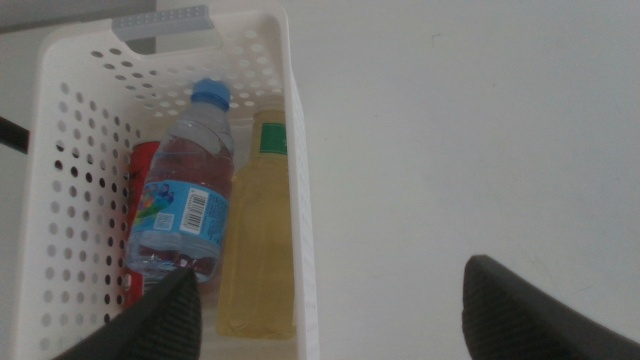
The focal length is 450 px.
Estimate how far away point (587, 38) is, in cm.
41.8
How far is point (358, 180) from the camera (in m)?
0.414
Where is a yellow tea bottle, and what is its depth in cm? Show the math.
Location: (256, 286)
Endpoints: (255, 114), (255, 337)
Size in the image = 337 - 114 = 223 px
Physical size: about 18.2 cm
Depth = focal length * physical size / size in the image = 450 * 18.2 / 223 = 36.7 cm
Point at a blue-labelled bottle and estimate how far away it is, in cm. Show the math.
Location: (178, 226)
Endpoints: (146, 179), (230, 191)
Size in the image = sqrt((230 - 146)^2 + (191 - 179)^2) = 85 px
Physical size: about 5.9 cm
Depth = focal length * physical size / size in the image = 450 * 5.9 / 85 = 31.2 cm
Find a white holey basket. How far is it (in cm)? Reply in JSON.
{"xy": [112, 91], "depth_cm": 37.5}
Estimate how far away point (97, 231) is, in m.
0.356
